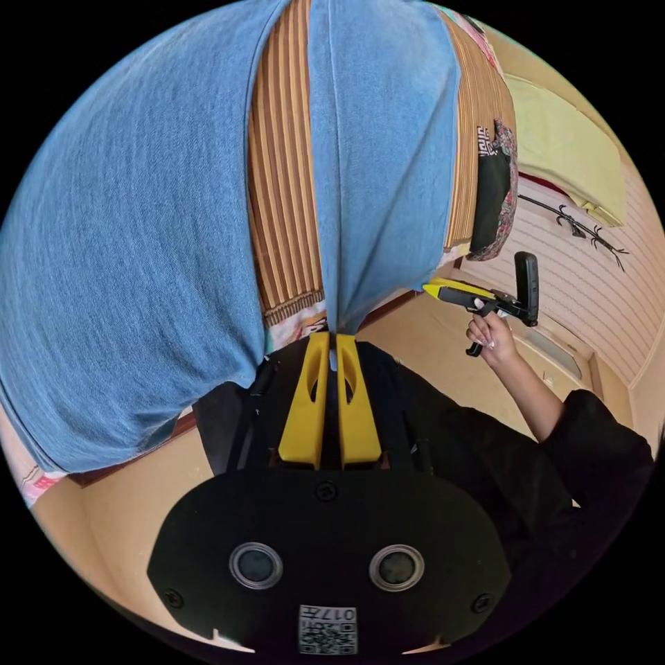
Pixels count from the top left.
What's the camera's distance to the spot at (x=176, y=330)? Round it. 0.12 metres
